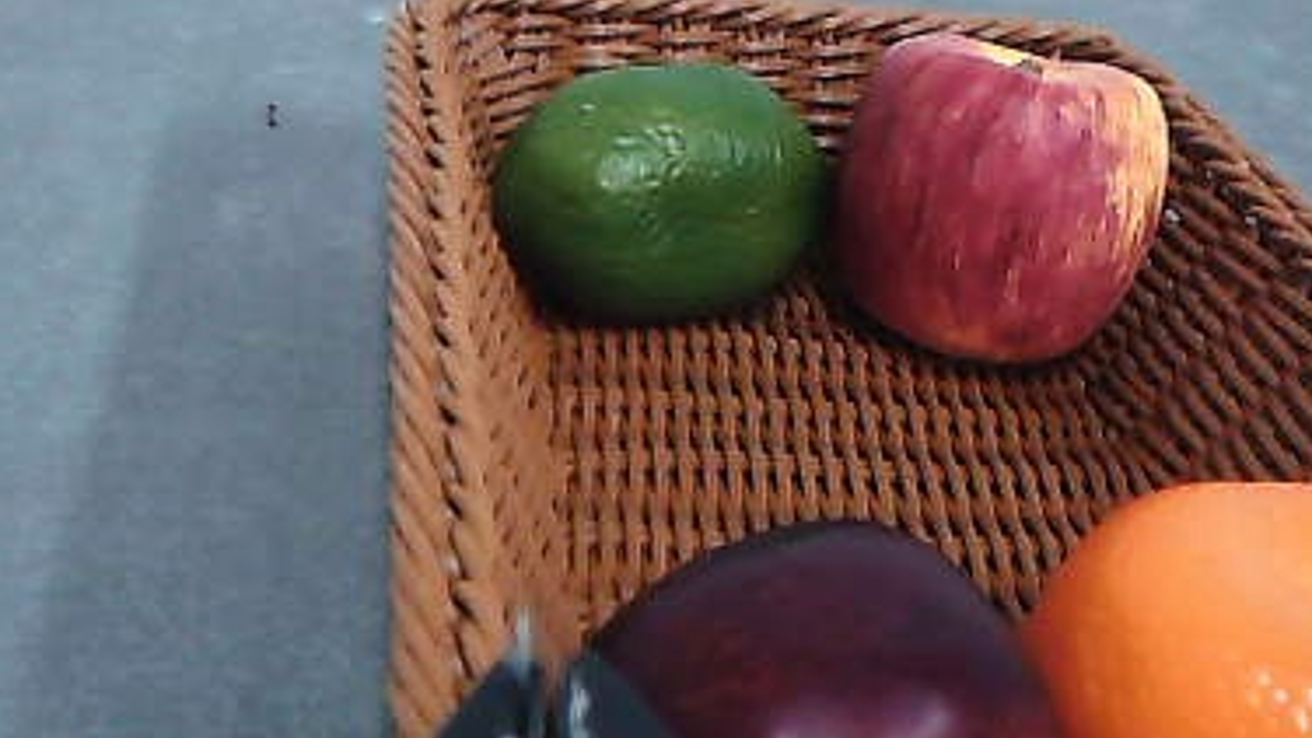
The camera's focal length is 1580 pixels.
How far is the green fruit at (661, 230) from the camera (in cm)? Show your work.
True size ≈ 5.8 cm
Edge pixels: (661, 64), (661, 323)
Size in pixels = 323 - 64 = 259 px
Distance from the camera = focal length × true size / size in pixels = 1580 × 5.8 / 259 = 35.4 cm
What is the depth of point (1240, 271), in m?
0.344
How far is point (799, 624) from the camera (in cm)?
20.4
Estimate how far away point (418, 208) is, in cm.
29.9
